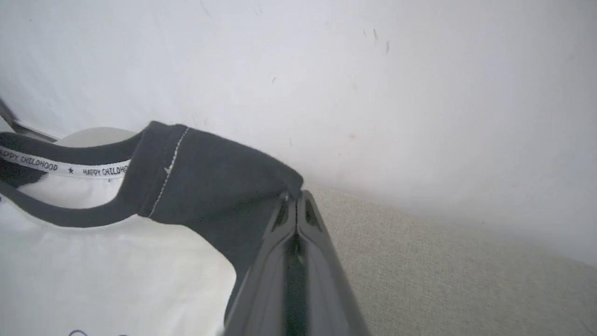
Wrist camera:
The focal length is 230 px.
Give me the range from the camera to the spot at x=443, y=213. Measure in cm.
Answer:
44 cm
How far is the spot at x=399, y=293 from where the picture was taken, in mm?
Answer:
244 mm
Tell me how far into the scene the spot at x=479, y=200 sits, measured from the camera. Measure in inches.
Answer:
15 in
